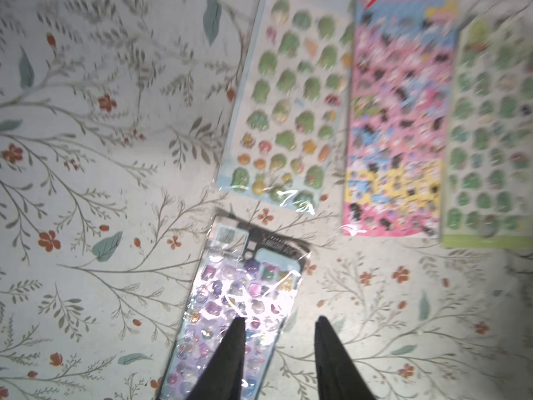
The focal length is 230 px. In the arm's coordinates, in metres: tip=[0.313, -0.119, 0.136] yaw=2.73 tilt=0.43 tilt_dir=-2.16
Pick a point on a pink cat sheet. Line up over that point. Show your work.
Pink cat sheet: pixel (404, 34)
Going straight down, the gripper lands at: (268, 253)
Error right in the picture ≈ 0.124 m
Error up in the picture ≈ 0.186 m
Picture right, in the arm's axes = (cos(yaw), sin(yaw)) = (cos(2.73), sin(2.73)) = (-0.916, 0.400)
Picture up, in the arm's axes = (-sin(yaw), cos(yaw)) = (-0.400, -0.916)
Move = error right × picture right + error up × picture up = 0.124 × (-0.916, 0.400) + 0.186 × (-0.400, -0.916) = (-0.188, -0.121) m
New position = tip + move = (0.313, -0.119) + (-0.188, -0.121) = (0.125, -0.240) m
Length of the move = √((-0.188)² + (-0.121)²) = 0.224 m
Lined up to begin with (within 0.02 m)? 0.224 ≥ 0.02, so no
